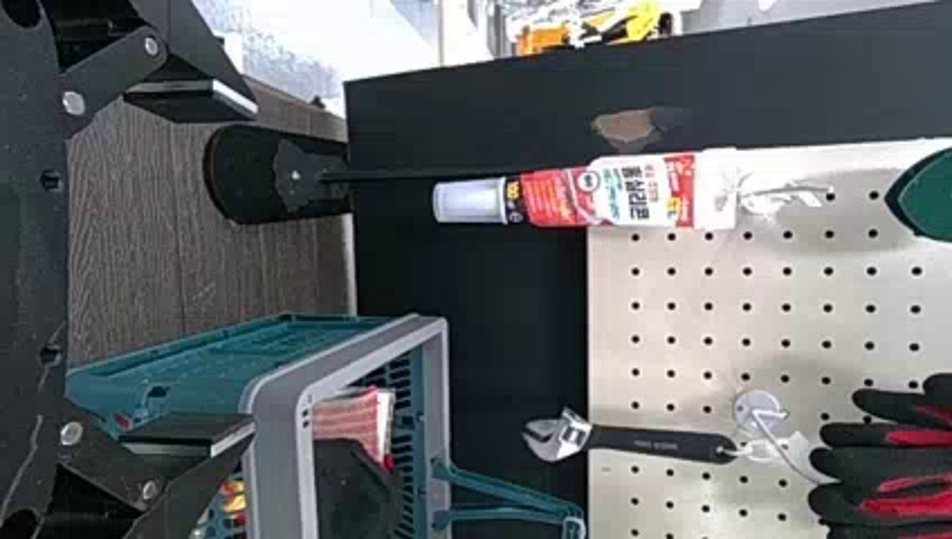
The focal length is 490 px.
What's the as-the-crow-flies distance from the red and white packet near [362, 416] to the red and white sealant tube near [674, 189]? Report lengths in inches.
11 inches
